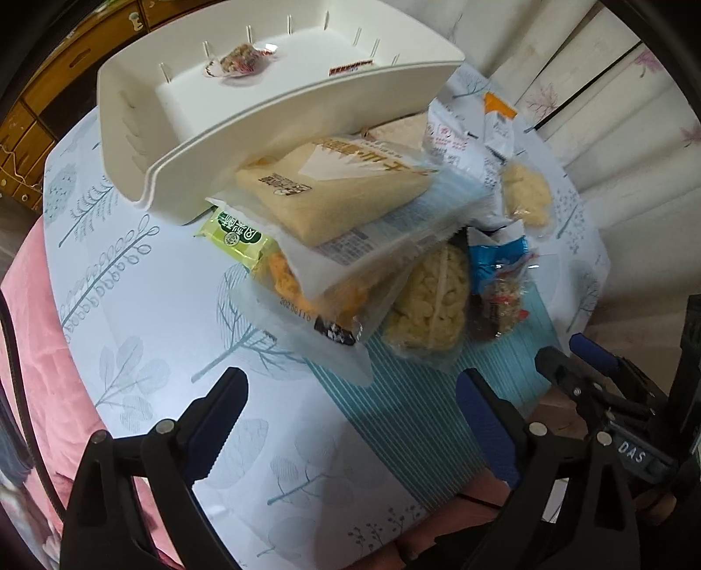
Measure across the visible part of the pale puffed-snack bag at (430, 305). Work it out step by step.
Real size ≈ 8.8 cm
Endpoints: (415, 359), (448, 244)
Apparent size = √((448 − 415)² + (359 − 244)²) = 120 px
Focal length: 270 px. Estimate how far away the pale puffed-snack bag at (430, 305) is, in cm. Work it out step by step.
Depth = focal length × real size / apparent size = 270 × 8.8 / 120 = 19.8 cm
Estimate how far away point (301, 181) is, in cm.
13.4
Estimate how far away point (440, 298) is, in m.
0.185
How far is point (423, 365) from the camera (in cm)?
20.6
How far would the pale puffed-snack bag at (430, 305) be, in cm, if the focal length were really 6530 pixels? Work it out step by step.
Depth = focal length × real size / apparent size = 6530 × 8.8 / 120 = 478.9 cm
